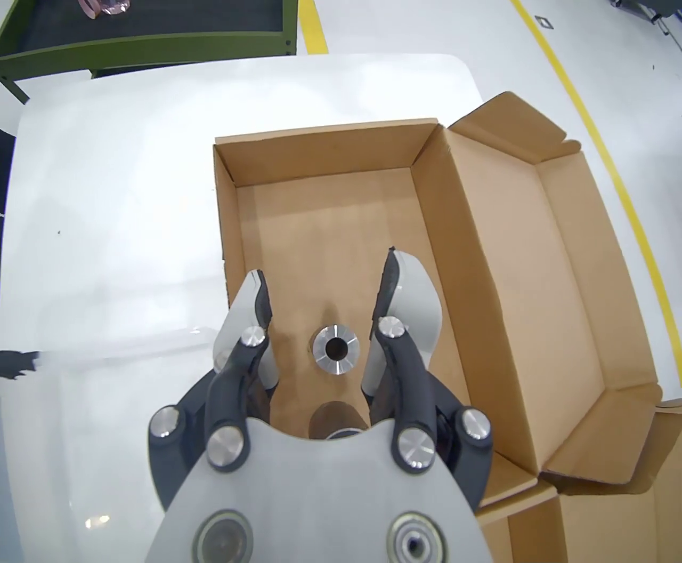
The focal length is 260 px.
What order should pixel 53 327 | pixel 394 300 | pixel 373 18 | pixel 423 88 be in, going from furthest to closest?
pixel 373 18, pixel 423 88, pixel 53 327, pixel 394 300

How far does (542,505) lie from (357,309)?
233 millimetres

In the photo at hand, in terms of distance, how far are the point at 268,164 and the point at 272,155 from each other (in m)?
0.01

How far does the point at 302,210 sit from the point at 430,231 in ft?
0.46

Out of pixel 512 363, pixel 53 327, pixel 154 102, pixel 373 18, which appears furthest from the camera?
pixel 373 18

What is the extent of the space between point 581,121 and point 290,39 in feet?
5.18

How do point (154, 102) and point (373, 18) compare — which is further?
point (373, 18)

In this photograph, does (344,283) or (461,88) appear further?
(461,88)

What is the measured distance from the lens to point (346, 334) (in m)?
0.23

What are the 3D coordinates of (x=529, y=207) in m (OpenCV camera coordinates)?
(0.228, -0.072, 0.282)

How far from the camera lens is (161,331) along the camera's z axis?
239 mm

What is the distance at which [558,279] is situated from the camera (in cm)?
27.7

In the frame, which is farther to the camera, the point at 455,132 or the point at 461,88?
the point at 461,88

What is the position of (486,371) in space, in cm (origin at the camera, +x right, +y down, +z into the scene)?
(14.0, 9.2, 22.4)

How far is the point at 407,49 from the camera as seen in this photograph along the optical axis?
1.14 metres

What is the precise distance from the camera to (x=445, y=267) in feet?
0.86

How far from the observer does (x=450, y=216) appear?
24.4 centimetres

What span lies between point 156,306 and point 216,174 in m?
0.14

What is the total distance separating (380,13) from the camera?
1.18 m

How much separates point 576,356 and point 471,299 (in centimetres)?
14.9

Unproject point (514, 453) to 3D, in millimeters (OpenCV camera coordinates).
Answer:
(154, 155, 200)

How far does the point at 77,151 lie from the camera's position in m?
0.27

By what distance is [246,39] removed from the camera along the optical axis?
50.2cm
